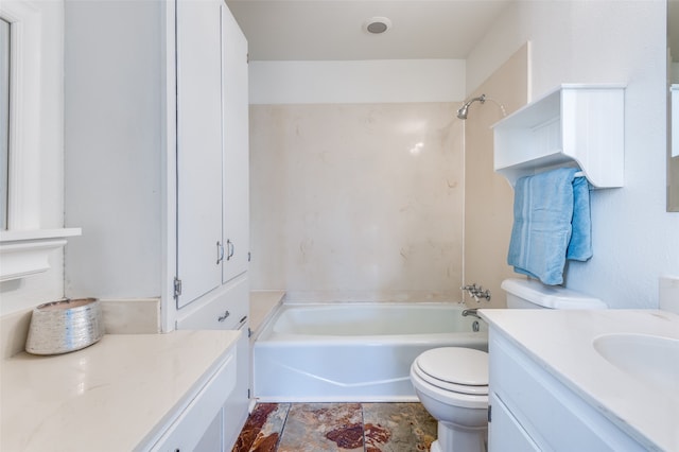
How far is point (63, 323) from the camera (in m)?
0.73
